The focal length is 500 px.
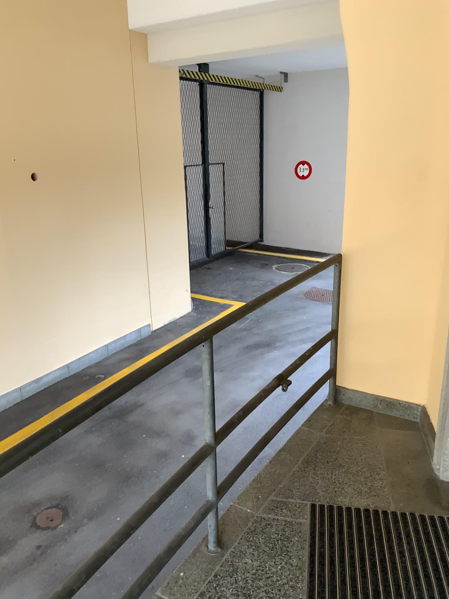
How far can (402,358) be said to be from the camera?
2.86m

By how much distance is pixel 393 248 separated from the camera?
272 centimetres

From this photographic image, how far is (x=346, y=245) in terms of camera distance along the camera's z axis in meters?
2.83

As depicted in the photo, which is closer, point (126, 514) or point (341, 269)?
point (341, 269)

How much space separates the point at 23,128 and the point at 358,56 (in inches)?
131

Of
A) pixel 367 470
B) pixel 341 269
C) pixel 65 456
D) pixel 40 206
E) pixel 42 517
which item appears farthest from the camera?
pixel 40 206

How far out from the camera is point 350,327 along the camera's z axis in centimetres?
294

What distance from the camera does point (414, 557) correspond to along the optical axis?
75.5 inches

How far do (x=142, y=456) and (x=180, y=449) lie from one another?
0.31 metres

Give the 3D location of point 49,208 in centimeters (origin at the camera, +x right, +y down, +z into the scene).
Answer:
(-175, -85, 498)

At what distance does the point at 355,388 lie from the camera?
3.04 meters

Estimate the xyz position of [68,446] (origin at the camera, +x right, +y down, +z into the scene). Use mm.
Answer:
(-1324, 1309, 4230)

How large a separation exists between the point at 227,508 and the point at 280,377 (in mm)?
640

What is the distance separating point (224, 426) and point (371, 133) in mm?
1739

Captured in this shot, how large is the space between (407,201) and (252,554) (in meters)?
1.85

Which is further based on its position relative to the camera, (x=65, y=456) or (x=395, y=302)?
(x=65, y=456)

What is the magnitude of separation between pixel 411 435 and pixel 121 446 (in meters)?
2.42

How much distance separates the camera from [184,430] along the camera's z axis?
4.44 meters

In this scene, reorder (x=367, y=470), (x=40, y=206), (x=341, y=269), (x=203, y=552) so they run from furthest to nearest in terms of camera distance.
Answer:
(x=40, y=206), (x=341, y=269), (x=367, y=470), (x=203, y=552)

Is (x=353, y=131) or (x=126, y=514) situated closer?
(x=353, y=131)

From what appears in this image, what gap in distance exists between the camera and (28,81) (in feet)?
15.1

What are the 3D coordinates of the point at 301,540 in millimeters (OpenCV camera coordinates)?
(316, 1000, 2010)

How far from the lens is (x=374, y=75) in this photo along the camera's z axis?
2.53 m
